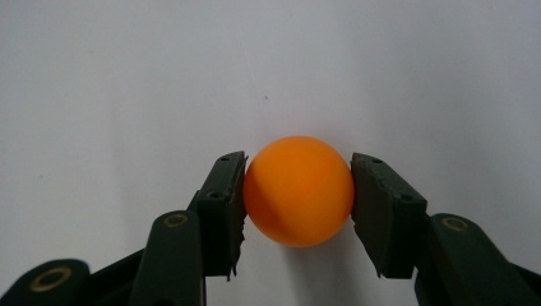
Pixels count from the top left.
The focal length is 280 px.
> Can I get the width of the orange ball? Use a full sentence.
Edge to edge, the orange ball spans 3.2 cm.
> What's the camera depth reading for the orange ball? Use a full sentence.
The orange ball lies at roughly 7.2 cm from the camera.
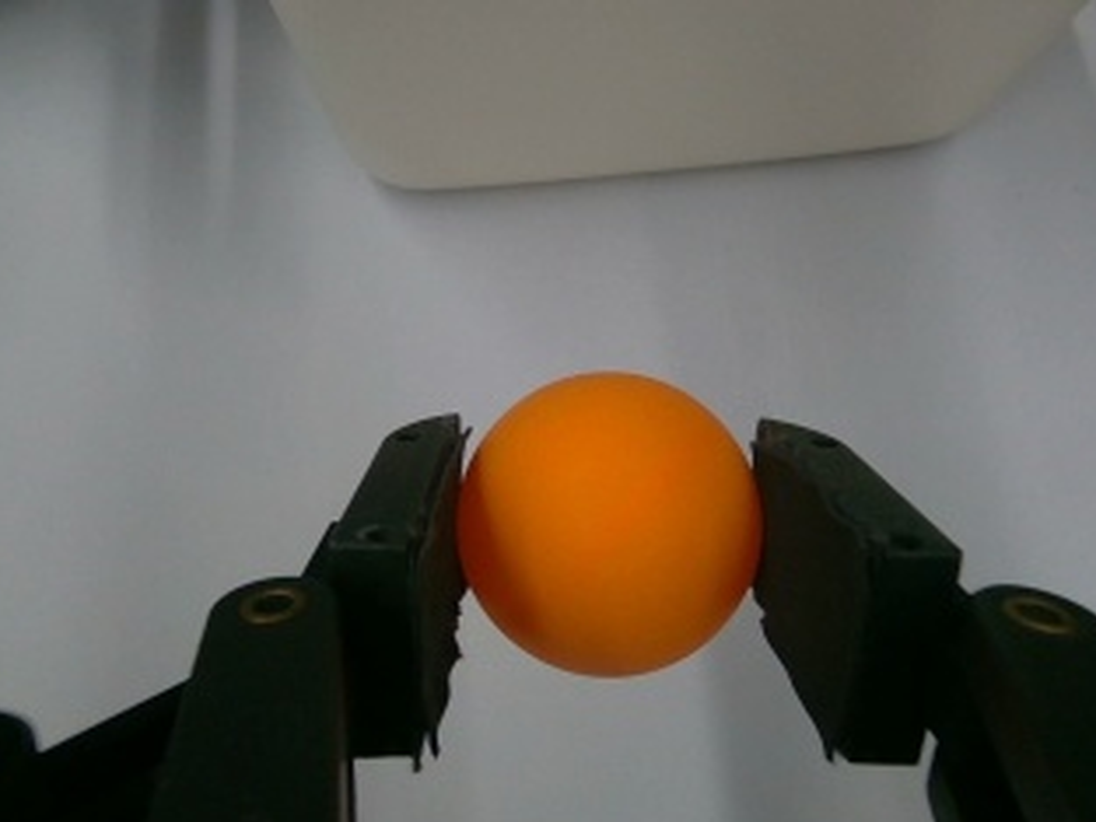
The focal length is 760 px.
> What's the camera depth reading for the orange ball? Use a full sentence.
The orange ball lies at roughly 7.2 cm from the camera.
